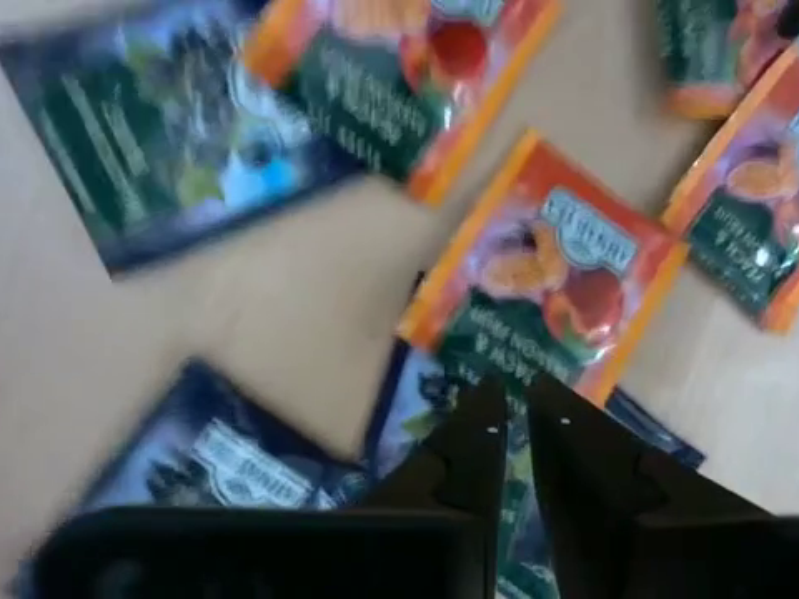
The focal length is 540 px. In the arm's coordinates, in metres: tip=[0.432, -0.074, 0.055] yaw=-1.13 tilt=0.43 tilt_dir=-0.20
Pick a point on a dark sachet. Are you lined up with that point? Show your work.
Dark sachet: at (410, 391)
Where the gripper would land: (441, 371)
Offset right in the image ≈ -0.007 m
Offset up in the image ≈ -0.006 m
Image right, in the arm's axes = (cos(yaw), sin(yaw)) = (cos(-1.13), sin(-1.13)) = (0.427, -0.904)
Image up, in the arm's axes = (-sin(yaw), cos(yaw)) = (0.904, 0.427)
Move = offset right · image right + offset up · image up = -0.007 · (0.427, -0.904) + (-0.006) · (0.904, 0.427) = (-0.008, 0.004) m
Goal = tip + move = (0.432, -0.074) + (-0.008, 0.004) = (0.424, -0.070) m
Length of the move = √((-0.008)² + 0.004²) = 0.009 m
Lined up (within 0.02 m)? 0.009 < 0.02, so yes
